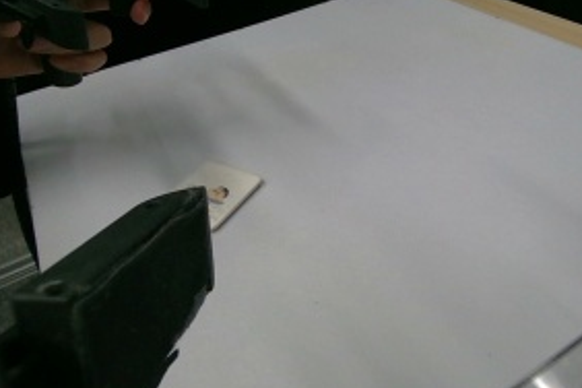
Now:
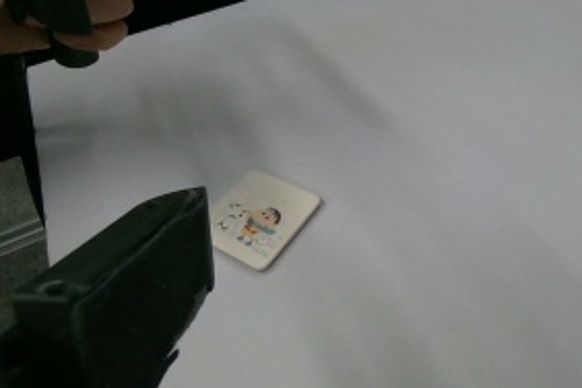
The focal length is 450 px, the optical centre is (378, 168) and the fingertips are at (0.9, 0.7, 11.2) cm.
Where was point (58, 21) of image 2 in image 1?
[66, 41]
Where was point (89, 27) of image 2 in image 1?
[86, 47]
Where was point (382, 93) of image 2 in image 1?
[318, 105]
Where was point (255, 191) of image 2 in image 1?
[208, 176]
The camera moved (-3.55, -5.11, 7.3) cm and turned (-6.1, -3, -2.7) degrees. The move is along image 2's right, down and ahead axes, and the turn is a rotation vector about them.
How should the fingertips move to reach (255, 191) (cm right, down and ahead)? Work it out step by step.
Match in image 1: (208, 176)
Lens distortion: small
Corrected for the turn = (208, 176) rotated by (6.1, 3, 2.7) degrees = (235, 121)
Disparity in y = 121 - 191 = -70 px
Pixels from centre = 121 - 168 = -47 px
Depth = (focal length · move down - pixels from centre · move ahead) / disparity = (450 · (-5.11) - (-47) · 7.3) / (-70) = (-2299.5 - (-343.1)) / (-70) = -1956.4 / (-70) = 27.9 cm
Right of the camera = (x - centre x) · depth / focal length = (255 - 378) · 27.9 / 450 = -7.6 cm
Down from the camera = (y - centre y) · depth / focal length = (191 - 168) · 27.9 / 450 = 1.4 cm
From the fingertips = (right, down, depth) - fingertips = (-7.6, 1.4, 27.9) - (0.9, 0.7, 11.2) = (-8.5, 0.7, 16.7) cm
Would closing now pinch that exact spot? no
